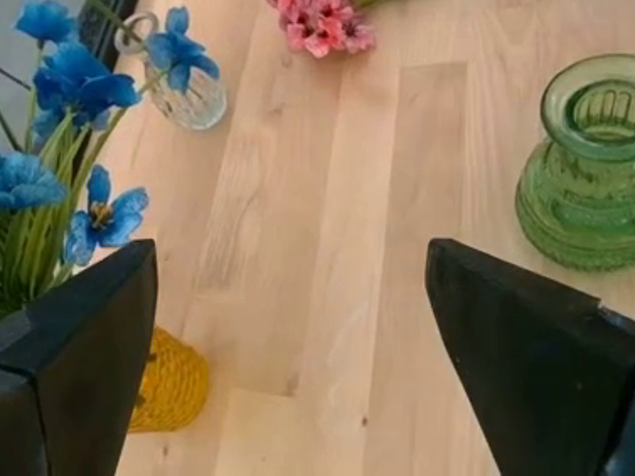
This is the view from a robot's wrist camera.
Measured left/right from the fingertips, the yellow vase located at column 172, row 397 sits 54 mm left.
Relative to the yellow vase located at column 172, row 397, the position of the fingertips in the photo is higher.
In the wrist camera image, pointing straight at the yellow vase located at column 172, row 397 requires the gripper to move down.
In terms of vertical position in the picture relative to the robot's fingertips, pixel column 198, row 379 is further down.
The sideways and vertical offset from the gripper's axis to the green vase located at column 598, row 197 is 149 mm right and 36 mm down.
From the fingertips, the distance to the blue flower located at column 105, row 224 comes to 76 mm.
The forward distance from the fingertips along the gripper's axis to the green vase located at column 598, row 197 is 129 mm.
